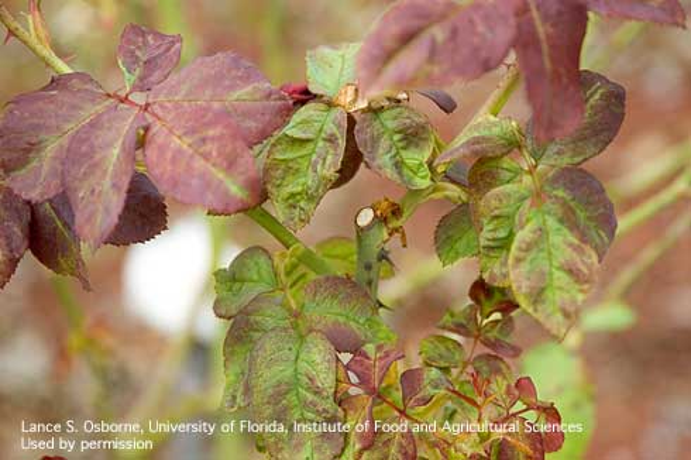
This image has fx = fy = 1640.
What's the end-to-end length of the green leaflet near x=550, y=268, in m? About 0.045 m
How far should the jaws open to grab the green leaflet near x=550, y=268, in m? About 0.030 m
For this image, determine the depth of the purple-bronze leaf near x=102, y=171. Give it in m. About 0.558 m
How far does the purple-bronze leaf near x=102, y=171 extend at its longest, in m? About 0.048 m
